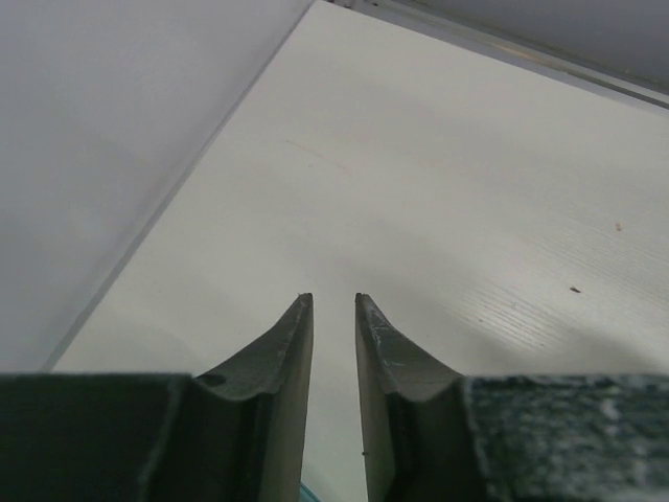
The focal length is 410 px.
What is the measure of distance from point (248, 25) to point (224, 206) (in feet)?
0.776

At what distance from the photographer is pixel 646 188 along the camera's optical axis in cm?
43.8

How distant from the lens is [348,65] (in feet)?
1.792

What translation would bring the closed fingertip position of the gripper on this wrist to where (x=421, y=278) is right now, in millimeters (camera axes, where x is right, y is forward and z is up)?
(94, 299, -9)

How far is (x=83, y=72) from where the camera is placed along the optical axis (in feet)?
1.233

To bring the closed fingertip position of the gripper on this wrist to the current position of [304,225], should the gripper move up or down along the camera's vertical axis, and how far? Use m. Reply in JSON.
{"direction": "up", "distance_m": 0.052}

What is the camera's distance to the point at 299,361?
93 mm

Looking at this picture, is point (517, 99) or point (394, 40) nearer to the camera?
point (517, 99)

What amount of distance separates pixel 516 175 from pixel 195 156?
40.6 cm

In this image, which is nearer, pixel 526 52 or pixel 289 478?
pixel 289 478

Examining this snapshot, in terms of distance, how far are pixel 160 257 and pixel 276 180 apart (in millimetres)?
174

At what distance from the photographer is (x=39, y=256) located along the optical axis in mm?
427

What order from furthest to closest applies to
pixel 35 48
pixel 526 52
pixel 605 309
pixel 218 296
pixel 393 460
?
1. pixel 526 52
2. pixel 218 296
3. pixel 605 309
4. pixel 35 48
5. pixel 393 460

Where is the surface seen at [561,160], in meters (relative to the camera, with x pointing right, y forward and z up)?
(0.255, 0.462, 0.106)

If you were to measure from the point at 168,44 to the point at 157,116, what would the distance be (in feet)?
0.260

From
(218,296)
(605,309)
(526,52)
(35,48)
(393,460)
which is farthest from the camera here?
(526,52)

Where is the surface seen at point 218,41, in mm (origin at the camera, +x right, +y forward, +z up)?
(-145, 494, 259)

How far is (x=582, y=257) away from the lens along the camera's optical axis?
1.403ft

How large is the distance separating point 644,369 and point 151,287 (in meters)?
0.540

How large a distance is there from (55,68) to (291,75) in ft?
0.932

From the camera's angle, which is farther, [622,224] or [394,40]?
[394,40]

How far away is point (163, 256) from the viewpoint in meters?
0.507

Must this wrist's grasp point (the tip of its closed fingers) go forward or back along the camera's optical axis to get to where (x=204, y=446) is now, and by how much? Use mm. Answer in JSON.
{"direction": "back", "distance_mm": 110}

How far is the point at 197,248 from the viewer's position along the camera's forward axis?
19.80 inches

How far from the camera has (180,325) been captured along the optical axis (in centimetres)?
47.7

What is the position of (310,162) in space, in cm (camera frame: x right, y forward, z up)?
(-3.4, 51.2, 11.4)

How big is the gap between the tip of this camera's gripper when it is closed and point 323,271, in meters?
0.319
